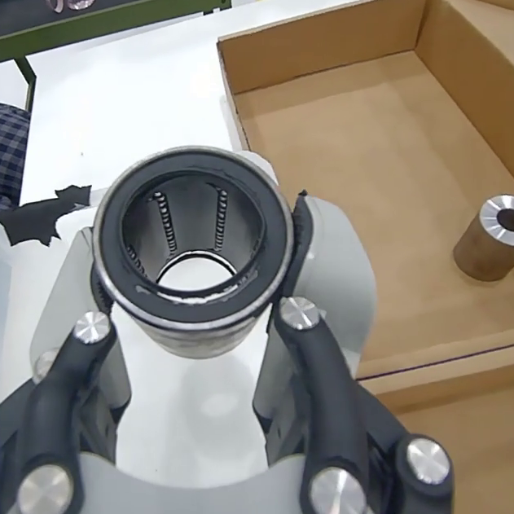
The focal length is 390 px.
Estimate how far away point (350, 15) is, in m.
0.369
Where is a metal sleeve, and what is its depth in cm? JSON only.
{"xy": [189, 328], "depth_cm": 9.8}
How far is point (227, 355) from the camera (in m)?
0.280
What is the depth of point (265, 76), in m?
0.408
